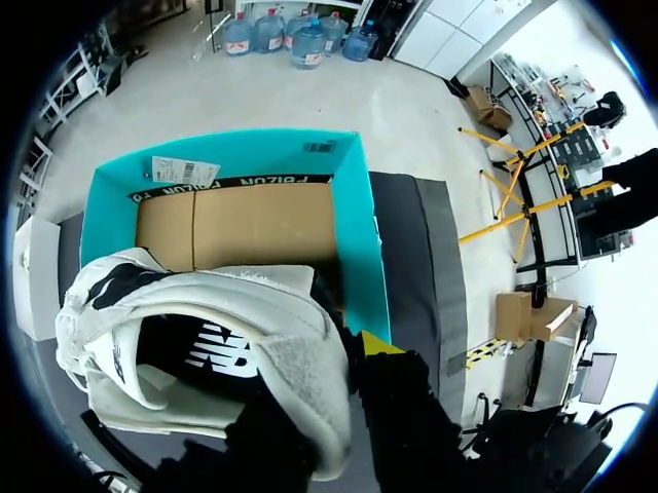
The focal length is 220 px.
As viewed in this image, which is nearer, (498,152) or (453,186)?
(453,186)

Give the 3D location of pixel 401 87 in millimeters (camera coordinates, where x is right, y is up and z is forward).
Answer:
(553, 1606, 1597)

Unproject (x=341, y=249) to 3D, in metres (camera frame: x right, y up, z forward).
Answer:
(-0.004, 0.006, 0.342)

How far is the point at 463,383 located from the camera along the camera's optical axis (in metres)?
0.418

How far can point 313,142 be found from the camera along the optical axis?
24.6cm

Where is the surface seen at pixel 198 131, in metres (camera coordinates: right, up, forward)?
(-0.983, 0.817, 1.042)

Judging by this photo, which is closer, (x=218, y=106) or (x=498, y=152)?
(x=218, y=106)

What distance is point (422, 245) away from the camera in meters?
0.428

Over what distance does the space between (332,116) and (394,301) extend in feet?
4.673

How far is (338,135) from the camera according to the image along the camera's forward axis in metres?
0.237

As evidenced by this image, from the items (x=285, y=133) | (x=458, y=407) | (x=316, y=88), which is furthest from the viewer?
(x=316, y=88)

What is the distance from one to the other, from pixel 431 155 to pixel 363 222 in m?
1.622

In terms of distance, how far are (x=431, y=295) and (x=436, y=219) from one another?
0.555 ft

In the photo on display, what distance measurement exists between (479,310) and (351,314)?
1592 millimetres

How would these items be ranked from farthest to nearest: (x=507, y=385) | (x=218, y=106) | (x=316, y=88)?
1. (x=507, y=385)
2. (x=316, y=88)
3. (x=218, y=106)

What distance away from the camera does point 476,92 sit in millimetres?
1674

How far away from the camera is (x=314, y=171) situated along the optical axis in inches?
12.80

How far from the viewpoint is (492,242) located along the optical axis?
158.0cm

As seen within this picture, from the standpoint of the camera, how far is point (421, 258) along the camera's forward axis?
1.387ft

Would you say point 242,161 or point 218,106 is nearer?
point 242,161

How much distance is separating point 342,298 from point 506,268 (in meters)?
1.961

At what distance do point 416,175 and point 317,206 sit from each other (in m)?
1.308

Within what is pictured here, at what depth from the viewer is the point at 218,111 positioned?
109.1cm
